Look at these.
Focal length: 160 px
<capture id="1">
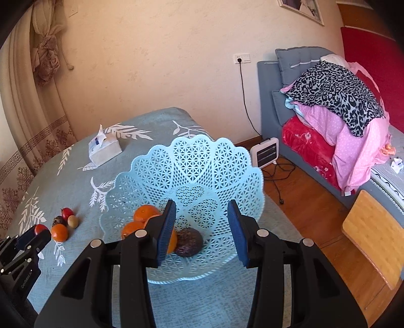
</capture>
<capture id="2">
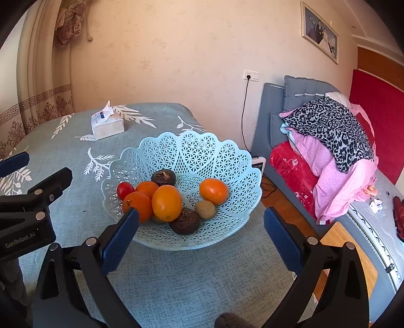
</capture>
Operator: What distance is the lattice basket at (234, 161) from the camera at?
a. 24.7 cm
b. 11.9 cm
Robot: a.
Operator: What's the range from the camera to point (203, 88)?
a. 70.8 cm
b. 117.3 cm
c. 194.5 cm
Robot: b.
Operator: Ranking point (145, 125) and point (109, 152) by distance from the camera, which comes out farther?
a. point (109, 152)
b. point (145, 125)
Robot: b.
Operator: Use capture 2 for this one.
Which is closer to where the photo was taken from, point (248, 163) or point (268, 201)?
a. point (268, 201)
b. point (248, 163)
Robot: b.
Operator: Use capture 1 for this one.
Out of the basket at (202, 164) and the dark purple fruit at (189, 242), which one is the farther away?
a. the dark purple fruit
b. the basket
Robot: b.
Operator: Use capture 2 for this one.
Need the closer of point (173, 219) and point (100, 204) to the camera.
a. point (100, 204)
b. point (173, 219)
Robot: b.
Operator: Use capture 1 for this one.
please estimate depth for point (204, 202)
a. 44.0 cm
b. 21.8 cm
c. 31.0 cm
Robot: b.
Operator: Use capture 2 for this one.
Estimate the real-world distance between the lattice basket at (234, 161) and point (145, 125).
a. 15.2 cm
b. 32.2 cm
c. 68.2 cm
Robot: b.
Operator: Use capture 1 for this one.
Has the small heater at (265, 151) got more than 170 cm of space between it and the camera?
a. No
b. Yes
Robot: a.
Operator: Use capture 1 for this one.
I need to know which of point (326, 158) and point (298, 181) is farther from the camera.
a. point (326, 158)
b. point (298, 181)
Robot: b.
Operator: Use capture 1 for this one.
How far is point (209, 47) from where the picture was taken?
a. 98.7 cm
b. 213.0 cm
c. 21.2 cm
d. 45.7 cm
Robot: a.
